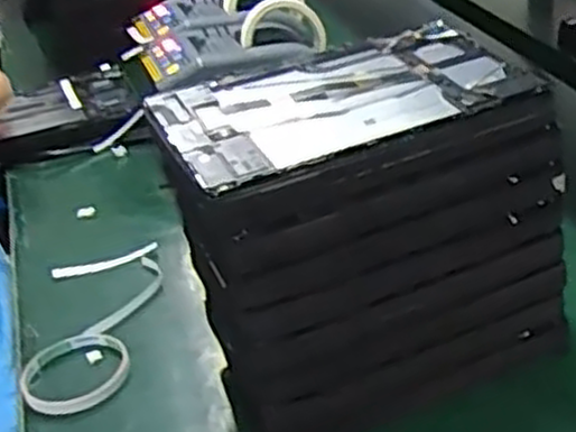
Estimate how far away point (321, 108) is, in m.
0.57
